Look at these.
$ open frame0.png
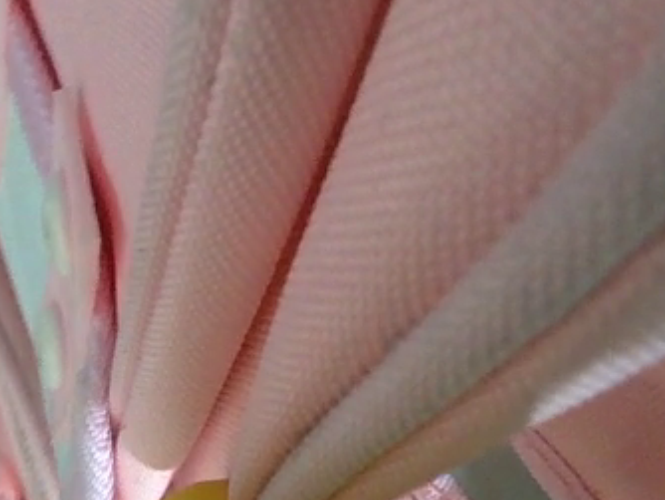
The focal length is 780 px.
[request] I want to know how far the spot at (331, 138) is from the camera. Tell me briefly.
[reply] 73mm, roughly.
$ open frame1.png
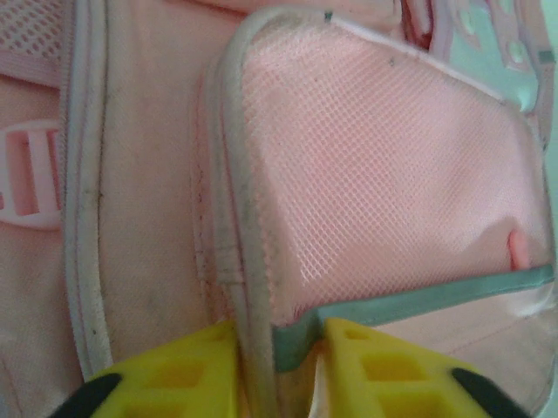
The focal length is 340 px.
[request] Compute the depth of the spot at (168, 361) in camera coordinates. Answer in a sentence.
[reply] The camera is 71mm from the spot at (168, 361).
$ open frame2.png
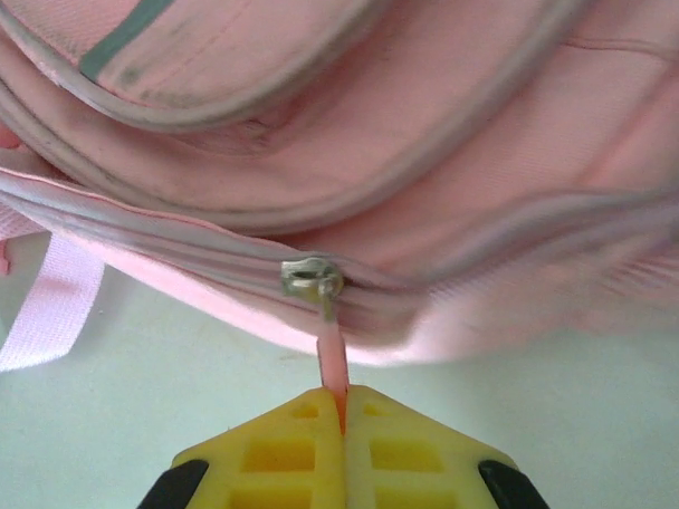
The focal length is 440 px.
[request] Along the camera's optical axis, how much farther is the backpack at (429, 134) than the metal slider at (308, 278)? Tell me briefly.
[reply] Around 27mm deeper.
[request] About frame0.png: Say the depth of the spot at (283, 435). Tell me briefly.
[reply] About 76mm.
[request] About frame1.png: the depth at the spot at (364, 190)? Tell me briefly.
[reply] Depth: 119mm.
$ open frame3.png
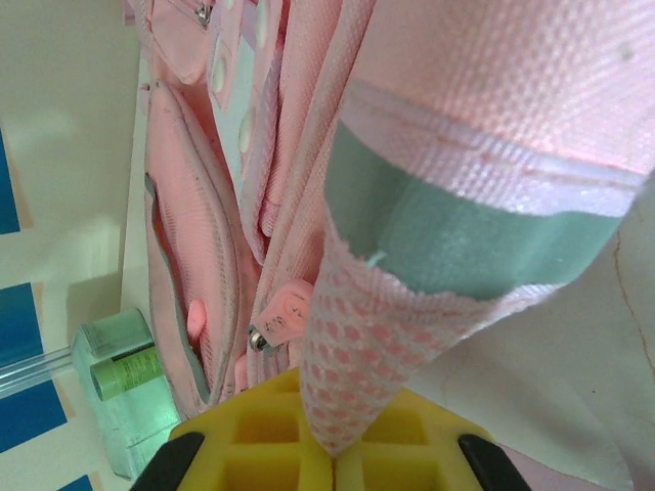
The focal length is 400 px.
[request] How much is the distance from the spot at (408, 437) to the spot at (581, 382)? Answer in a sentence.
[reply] My estimate is 148mm.
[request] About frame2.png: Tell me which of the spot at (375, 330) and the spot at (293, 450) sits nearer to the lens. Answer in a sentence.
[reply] That's the spot at (293, 450).
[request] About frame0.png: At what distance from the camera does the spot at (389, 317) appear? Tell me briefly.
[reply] Estimated at 66mm.
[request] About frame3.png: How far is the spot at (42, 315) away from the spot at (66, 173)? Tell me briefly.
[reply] 338mm or so.
